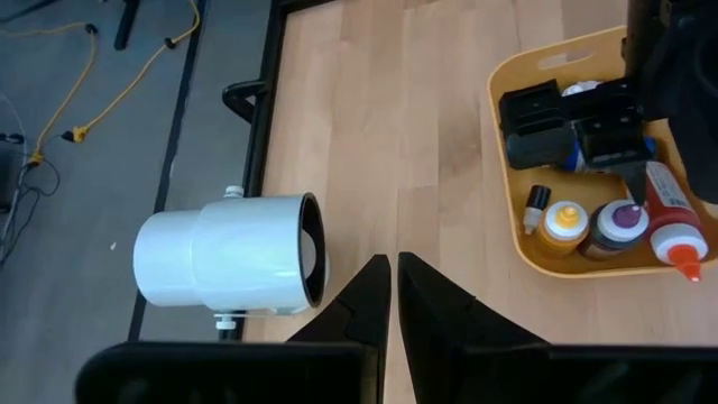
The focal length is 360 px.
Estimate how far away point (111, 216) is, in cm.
185.5
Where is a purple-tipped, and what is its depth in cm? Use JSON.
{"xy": [626, 214], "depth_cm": 24.6}
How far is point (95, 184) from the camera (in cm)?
197.4
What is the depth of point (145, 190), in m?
1.82
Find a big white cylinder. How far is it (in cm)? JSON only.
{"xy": [245, 273], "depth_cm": 29.6}
